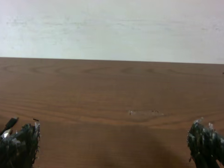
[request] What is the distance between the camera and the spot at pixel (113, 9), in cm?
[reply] 53 cm.
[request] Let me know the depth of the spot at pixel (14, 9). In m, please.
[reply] 0.55 m.
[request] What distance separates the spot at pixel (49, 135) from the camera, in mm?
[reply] 299 mm.
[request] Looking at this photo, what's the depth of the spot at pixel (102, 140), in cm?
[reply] 29 cm.
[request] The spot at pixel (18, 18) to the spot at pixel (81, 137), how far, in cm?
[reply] 53 cm.
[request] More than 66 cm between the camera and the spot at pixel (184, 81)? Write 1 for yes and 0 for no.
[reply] 0
